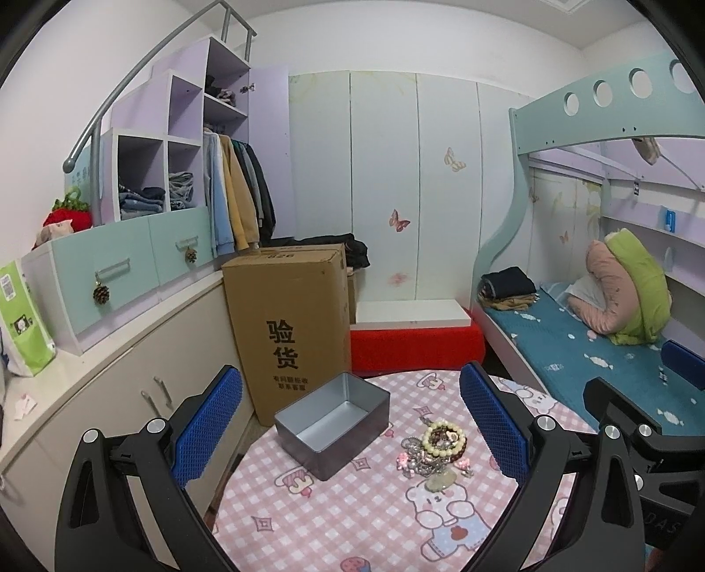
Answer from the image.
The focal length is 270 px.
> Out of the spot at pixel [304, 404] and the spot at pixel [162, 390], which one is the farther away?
The spot at pixel [162, 390]
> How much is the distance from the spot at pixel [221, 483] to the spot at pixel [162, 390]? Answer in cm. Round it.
54 cm
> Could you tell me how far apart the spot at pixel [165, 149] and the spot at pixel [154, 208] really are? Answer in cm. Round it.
23 cm
